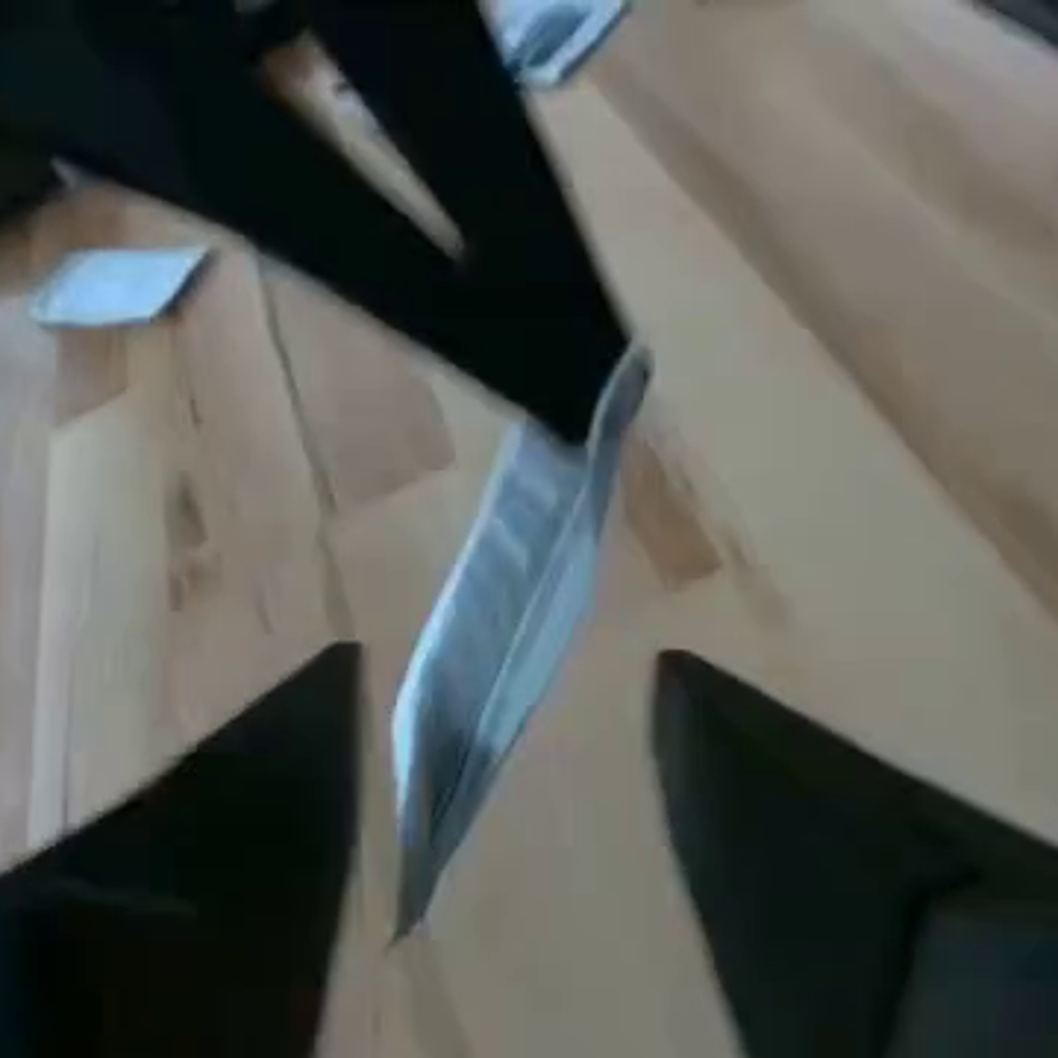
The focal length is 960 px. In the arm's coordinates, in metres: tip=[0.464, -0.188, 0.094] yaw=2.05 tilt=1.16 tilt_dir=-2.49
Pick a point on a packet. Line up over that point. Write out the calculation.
Packet: pixel (509, 636)
Going straight down, the gripper lands at: (673, 946)
Error right in the picture ≈ 0.006 m (as if seen from straight overhead; perspective puts the point's pixel left of the landing spot)
Error up in the picture ≈ -0.009 m (as if seen from straight overhead; perspective puts the point's pixel above the landing spot)
Picture right, in the arm's axes = (cos(yaw), sin(yaw)) = (cos(2.05), sin(2.05)) = (-0.461, 0.887)
Picture up, in the arm's axes = (-sin(yaw), cos(yaw)) = (-0.887, -0.461)
Move = error right × picture right + error up × picture up = 0.006 × (-0.461, 0.887) + (-0.009) × (-0.887, -0.461) = (0.005, 0.009) m
Target = tip + move = (0.464, -0.188) + (0.005, 0.009) = (0.469, -0.179) m
Distance to move = √(0.005² + 0.009²) = 0.010 m
Lined up already (within 0.02 m)? 0.010 < 0.02, so yes
